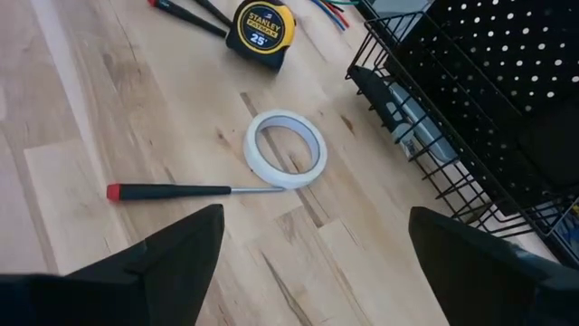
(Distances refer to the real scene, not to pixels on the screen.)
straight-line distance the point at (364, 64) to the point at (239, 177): 0.34 m
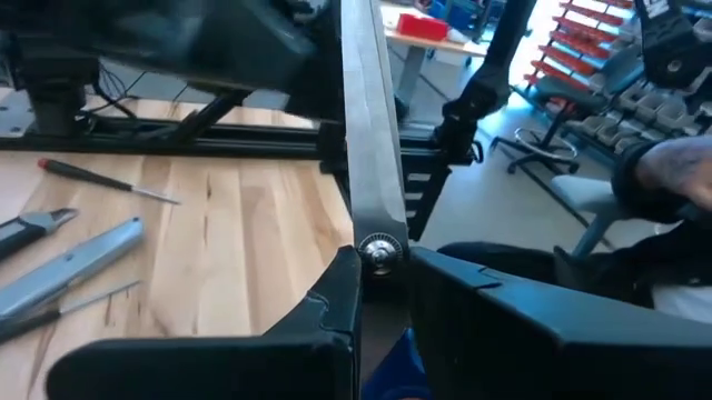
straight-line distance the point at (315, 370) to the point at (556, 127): 3.17 m
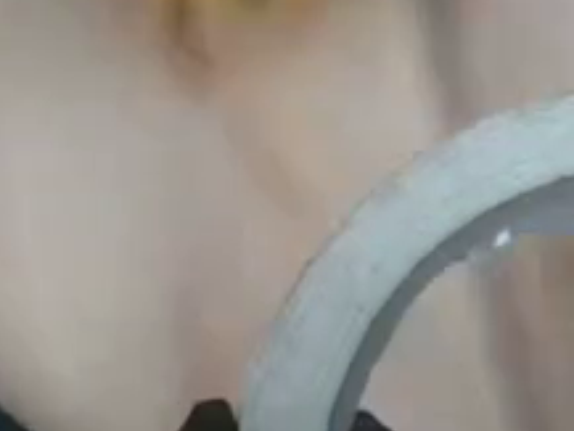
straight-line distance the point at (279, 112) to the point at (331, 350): 0.09 m
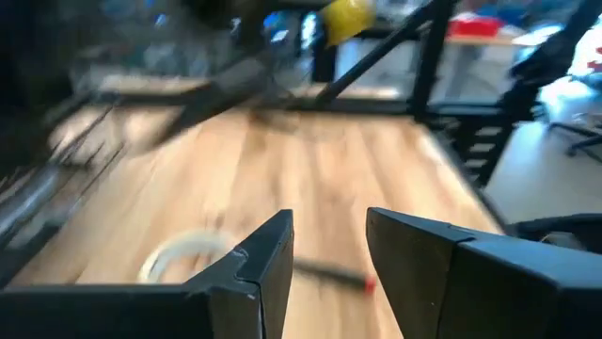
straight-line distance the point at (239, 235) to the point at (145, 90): 0.49 m
